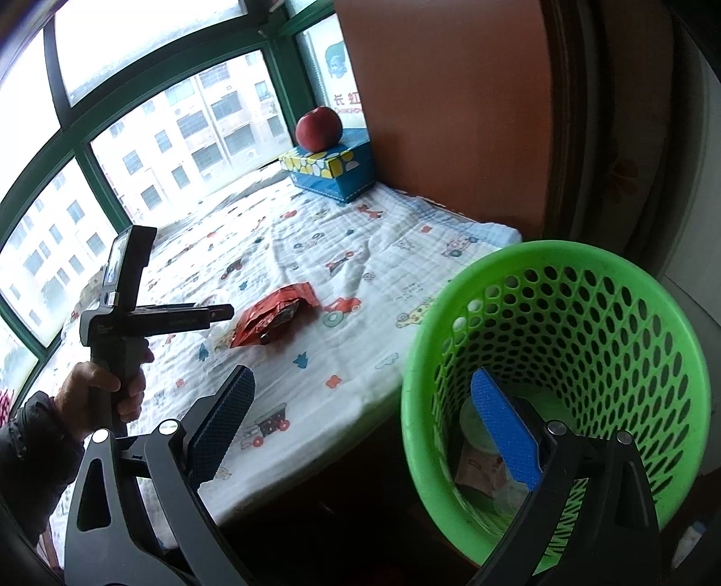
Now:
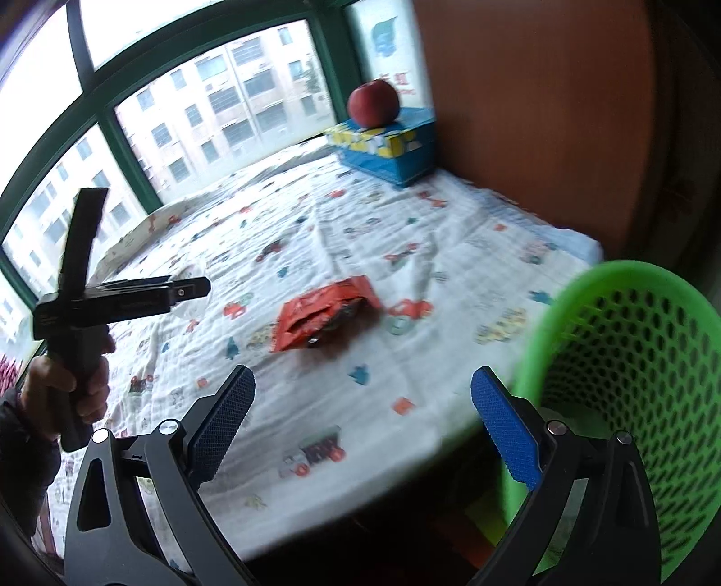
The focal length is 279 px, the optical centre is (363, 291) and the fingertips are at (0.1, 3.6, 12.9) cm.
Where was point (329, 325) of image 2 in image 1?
[274, 323]
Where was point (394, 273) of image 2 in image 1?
[332, 278]
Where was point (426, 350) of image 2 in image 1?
[354, 336]
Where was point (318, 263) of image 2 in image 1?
[271, 276]
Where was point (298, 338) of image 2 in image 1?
[251, 336]
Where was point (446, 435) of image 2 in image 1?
[369, 402]
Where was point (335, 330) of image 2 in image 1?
[280, 326]
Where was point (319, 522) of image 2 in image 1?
[271, 482]
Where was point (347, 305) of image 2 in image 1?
[288, 305]
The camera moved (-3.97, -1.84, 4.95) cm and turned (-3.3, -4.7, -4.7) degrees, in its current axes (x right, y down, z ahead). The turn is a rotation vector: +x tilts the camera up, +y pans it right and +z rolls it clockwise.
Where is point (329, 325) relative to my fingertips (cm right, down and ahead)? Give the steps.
Same point in image 1: (274, 323)
Lens distortion: too large to triangulate
Estimated depth ~ 22.6 cm
Right of the camera = (x - centre x) * depth / focal length = (329 - 363) * 22.6 / 279 = -2.8 cm
Down from the camera = (y - centre y) * depth / focal length = (325 - 291) * 22.6 / 279 = 2.8 cm
Offset = (right, down, depth) - fingertips = (-2.8, 2.8, 22.6) - (0.1, 3.6, 12.9) = (-2.9, -0.8, 9.7) cm
Between the fingers? no
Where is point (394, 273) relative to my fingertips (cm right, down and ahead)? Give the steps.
Same point in image 1: (332, 278)
Lens distortion: small
With the camera's turn undone = (332, 278) rotated by (3.3, 4.7, 4.7) degrees = (357, 260)
Shift in x = 357 - 394 = -37 px
Pixels from centre = 357 - 363 = -6 px
Depth = (focal length * move right - pixels from centre * move ahead) / shift = (279 * (-3.97) - (-6) * 4.95) / (-37) = (-1107.63 - (-29.7)) / (-37) = -1077.93 / (-37) = 29.1 cm
Right of the camera = (x - centre x) * depth / focal length = (394 - 363) * 29.1 / 279 = 3.2 cm
Down from the camera = (y - centre y) * depth / focal length = (273 - 291) * 29.1 / 279 = -1.9 cm
Offset = (right, down, depth) - fingertips = (3.2, -1.9, 29.1) - (0.1, 3.6, 12.9) = (3.1, -5.5, 16.2) cm
Between the fingers? no
